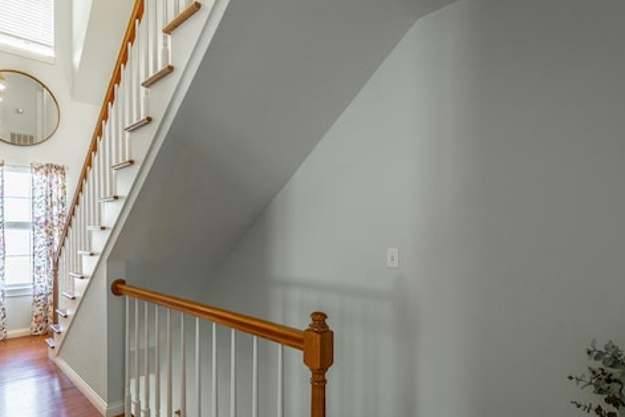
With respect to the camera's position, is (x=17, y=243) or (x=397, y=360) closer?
(x=397, y=360)

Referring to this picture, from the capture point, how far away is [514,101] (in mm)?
1808

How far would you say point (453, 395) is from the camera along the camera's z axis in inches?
73.2

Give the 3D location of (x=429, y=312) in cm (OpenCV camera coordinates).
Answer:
(56, 51, 196)

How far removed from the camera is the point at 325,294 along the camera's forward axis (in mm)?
2418

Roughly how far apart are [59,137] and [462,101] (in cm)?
439

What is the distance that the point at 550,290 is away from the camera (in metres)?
1.68

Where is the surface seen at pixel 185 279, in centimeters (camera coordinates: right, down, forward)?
(-103, 57, 301)

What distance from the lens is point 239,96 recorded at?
73.2 inches

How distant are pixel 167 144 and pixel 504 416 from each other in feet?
6.49

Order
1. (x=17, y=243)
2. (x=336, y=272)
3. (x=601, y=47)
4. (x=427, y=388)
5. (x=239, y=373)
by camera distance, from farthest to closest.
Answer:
(x=17, y=243) > (x=239, y=373) > (x=336, y=272) > (x=427, y=388) > (x=601, y=47)

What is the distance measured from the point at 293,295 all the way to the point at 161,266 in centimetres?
100

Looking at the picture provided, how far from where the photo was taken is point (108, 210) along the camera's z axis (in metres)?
2.34

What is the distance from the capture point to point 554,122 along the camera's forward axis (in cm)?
171

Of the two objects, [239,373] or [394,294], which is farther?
[239,373]

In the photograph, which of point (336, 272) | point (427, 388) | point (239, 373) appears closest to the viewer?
point (427, 388)

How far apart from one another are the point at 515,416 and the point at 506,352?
26 cm

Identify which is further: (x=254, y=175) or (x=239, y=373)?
(x=239, y=373)

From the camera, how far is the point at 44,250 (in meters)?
4.13

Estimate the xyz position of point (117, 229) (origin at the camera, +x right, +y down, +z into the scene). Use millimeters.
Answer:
(-1175, 124, 2231)

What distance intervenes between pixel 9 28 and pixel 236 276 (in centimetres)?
388

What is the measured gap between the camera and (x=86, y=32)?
427 centimetres

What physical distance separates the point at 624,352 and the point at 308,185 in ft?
5.47
